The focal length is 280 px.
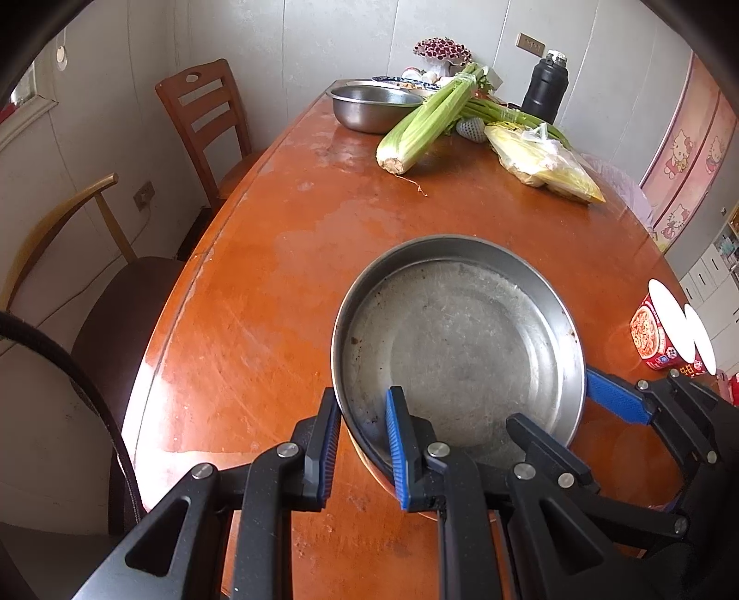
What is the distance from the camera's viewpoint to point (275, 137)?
964 mm

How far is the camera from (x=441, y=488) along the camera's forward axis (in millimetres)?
66

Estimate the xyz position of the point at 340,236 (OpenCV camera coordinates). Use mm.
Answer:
(-23, -75, 238)

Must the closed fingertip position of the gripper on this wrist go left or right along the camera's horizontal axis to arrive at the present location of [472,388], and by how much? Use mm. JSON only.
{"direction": "right", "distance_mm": 54}

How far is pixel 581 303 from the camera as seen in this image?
0.227 metres

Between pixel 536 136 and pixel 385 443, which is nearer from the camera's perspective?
pixel 385 443

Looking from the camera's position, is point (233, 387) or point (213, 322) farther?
point (213, 322)

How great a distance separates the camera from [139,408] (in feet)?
0.460

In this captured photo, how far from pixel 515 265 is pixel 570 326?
1.90 inches

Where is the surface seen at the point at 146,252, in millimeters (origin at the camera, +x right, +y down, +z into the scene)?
(-834, -266, 809)

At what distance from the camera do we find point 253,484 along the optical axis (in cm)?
6.1

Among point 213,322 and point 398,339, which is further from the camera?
point 213,322

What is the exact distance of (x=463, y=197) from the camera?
298 millimetres

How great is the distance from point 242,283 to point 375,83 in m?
0.564

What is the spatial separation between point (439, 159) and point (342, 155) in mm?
141

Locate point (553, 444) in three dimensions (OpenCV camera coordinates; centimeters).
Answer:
(7.7, 5.0, 9.0)

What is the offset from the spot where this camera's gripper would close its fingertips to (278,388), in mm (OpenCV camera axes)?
(-53, 5, 31)

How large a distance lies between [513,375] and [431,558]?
0.113 meters

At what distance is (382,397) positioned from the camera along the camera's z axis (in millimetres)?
129

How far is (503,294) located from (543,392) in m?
0.061

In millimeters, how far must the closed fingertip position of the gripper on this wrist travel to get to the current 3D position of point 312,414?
44

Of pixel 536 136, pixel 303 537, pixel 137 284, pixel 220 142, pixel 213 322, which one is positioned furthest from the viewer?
pixel 220 142

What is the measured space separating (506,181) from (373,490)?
1.385 feet

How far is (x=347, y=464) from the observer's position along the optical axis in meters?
0.142

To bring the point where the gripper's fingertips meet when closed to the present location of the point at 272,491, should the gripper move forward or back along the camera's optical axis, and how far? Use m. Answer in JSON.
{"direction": "back", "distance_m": 0.071}

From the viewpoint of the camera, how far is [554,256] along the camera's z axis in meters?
0.261

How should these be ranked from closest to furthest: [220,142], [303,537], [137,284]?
[303,537] → [137,284] → [220,142]
